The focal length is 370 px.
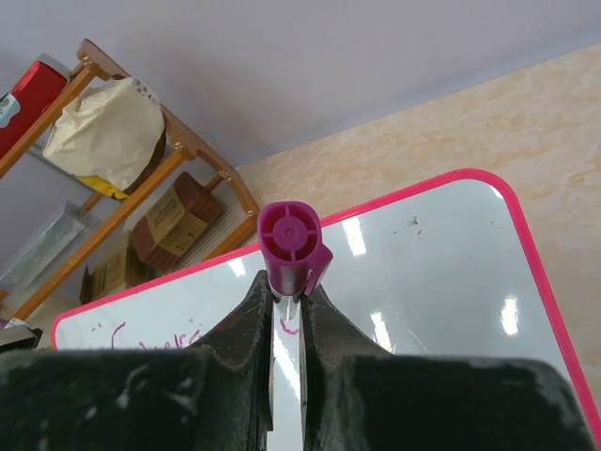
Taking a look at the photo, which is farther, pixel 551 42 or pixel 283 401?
pixel 551 42

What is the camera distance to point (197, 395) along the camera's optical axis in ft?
0.134

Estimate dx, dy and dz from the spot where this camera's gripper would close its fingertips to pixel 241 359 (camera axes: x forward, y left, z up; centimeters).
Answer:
(-7.9, 0.7, -0.5)

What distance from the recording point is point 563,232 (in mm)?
326

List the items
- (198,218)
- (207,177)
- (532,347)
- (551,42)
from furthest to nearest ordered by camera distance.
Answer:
(207,177) → (198,218) → (551,42) → (532,347)

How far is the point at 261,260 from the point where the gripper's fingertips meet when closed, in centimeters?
10.8

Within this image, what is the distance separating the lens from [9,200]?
736 millimetres

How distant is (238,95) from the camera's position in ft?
1.918

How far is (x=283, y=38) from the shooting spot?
1.579 ft

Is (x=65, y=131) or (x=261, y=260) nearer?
(x=261, y=260)

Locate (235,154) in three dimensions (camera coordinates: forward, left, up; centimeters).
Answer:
(70.6, 12.5, 14.2)

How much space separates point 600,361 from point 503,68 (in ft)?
1.183

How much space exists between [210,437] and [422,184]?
0.614ft

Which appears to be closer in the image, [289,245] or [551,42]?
[289,245]

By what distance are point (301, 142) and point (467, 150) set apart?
287 mm

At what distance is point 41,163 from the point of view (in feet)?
2.603

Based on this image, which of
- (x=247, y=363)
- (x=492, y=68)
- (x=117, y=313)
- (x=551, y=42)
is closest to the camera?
(x=247, y=363)

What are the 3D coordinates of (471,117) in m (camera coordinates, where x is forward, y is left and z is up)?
(0.446, -0.210, 0.135)

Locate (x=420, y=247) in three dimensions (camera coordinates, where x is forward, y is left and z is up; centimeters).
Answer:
(20.8, -6.8, -1.1)

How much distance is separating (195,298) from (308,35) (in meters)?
0.368

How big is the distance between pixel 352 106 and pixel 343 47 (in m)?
0.100

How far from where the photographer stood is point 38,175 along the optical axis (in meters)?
0.785

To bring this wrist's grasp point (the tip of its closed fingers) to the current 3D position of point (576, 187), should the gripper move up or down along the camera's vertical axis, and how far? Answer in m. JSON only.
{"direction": "up", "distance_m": 0.059}

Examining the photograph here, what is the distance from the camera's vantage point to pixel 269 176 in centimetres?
63.0

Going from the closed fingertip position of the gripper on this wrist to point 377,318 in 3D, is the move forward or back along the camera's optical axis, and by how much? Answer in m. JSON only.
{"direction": "forward", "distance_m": 0.071}

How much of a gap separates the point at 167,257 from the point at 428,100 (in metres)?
0.470

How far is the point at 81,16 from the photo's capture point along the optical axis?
0.499 metres
